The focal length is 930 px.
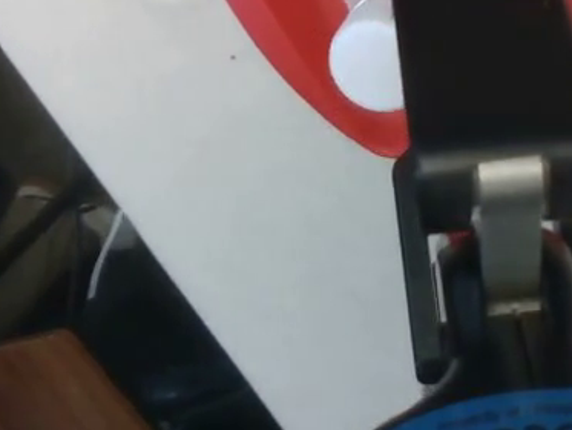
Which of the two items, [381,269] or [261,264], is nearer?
[381,269]

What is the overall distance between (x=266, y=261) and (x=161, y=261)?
0.093 meters

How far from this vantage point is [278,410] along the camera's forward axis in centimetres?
78.6

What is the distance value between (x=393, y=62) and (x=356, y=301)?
40.8cm

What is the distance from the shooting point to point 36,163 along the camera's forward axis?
1873 millimetres

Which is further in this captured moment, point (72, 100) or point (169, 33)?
point (72, 100)

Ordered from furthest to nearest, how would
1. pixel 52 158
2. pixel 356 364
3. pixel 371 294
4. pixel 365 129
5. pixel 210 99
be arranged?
pixel 52 158 > pixel 356 364 > pixel 371 294 > pixel 210 99 > pixel 365 129

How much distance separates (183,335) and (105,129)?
1.275m

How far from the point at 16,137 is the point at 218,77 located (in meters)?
1.342

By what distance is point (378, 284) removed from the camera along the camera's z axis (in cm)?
65.4

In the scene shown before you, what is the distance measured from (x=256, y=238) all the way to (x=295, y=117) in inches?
4.47

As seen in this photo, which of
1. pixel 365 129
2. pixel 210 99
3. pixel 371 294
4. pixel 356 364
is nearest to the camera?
pixel 365 129

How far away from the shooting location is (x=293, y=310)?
70.4 cm

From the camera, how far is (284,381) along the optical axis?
759mm

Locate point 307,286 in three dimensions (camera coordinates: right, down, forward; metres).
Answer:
(0.016, 0.052, 0.683)

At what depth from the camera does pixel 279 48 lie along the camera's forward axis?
0.536 m

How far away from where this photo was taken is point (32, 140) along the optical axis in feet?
6.036

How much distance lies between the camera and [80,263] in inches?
61.50

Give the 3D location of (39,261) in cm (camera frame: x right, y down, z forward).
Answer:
(-40.4, 7.8, 156.9)

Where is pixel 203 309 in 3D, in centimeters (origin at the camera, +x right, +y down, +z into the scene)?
(-6.6, 7.5, 74.4)

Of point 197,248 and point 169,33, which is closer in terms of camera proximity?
point 169,33

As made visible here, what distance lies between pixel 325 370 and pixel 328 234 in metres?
0.140

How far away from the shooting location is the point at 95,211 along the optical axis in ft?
5.716
